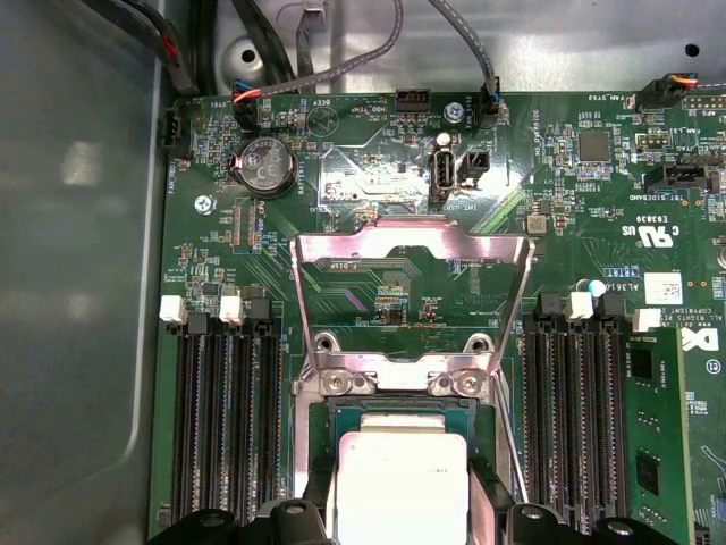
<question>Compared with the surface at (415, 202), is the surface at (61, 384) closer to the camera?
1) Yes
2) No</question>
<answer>1</answer>
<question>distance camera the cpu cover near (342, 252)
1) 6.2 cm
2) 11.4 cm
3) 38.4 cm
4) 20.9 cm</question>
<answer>2</answer>
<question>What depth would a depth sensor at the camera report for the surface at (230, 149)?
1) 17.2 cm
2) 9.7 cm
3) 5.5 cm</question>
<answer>1</answer>
